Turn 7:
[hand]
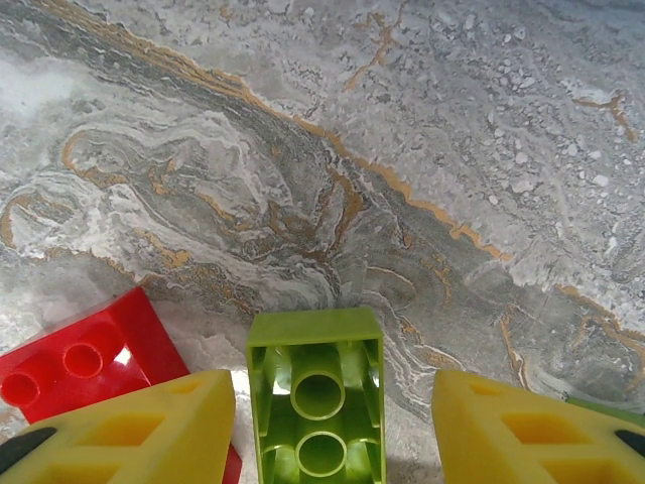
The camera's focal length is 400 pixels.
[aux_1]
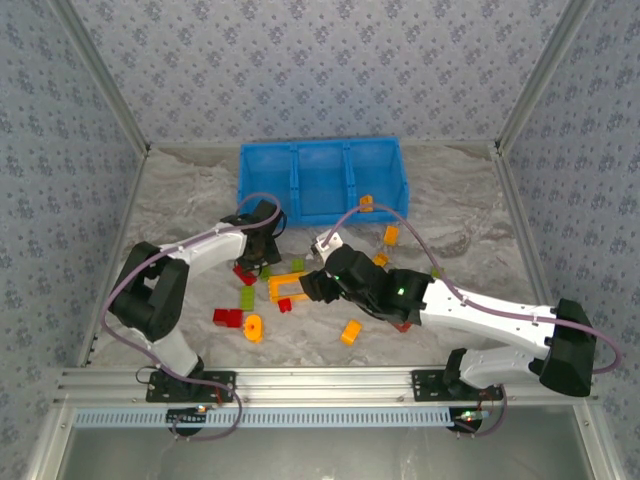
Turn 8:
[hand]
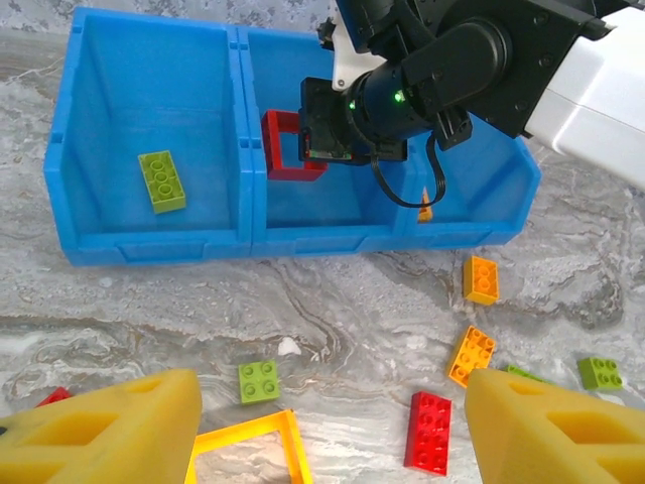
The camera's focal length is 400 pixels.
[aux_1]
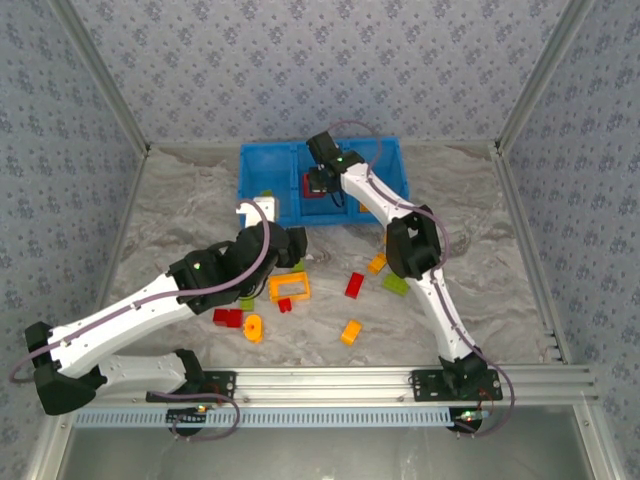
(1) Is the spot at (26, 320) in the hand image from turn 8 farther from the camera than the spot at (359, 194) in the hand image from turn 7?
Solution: yes
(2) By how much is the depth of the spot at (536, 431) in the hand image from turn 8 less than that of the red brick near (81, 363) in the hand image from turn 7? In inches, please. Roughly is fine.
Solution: 1 in
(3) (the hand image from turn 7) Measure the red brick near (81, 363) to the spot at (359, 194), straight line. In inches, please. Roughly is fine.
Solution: roughly 3 in
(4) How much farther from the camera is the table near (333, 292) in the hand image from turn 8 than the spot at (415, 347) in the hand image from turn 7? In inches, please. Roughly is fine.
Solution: 12 in
